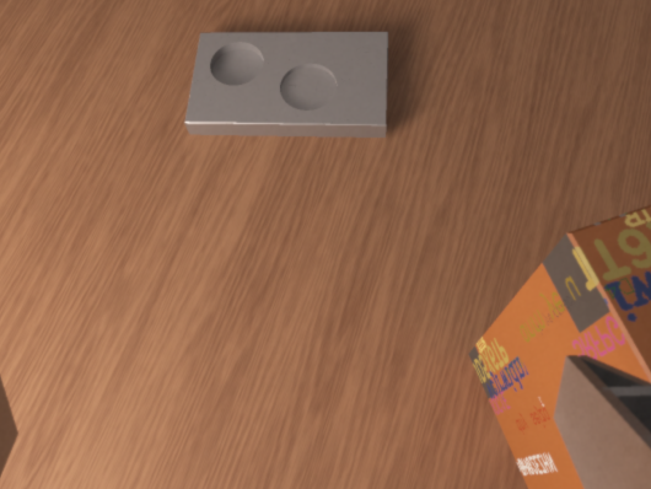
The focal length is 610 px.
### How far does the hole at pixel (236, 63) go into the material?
0.6 cm.

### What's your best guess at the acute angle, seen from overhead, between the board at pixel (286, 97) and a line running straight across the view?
3 deg.

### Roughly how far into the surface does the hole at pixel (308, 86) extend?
0.3 cm.

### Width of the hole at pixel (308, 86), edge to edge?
3.2 cm.

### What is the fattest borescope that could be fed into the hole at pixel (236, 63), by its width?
3.2 cm.

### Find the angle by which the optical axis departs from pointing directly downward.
22 deg.

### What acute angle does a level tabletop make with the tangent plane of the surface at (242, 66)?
0 deg.

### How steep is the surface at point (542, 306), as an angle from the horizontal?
90 deg.

